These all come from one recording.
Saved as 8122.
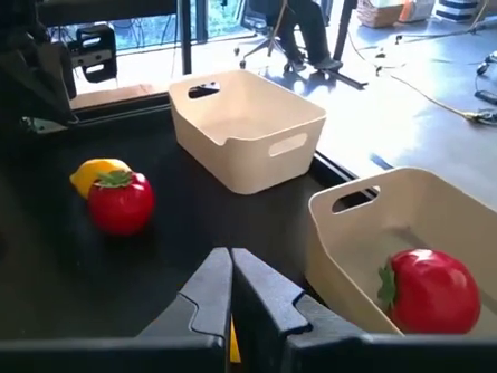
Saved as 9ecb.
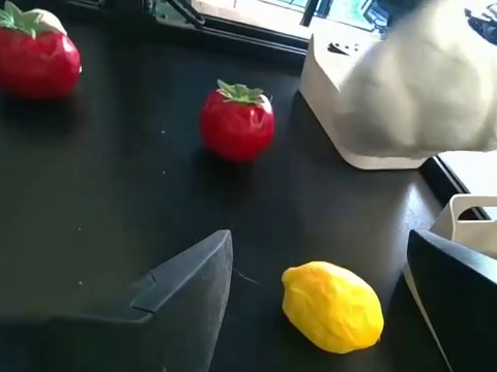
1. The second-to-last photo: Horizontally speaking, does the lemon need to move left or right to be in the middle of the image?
right
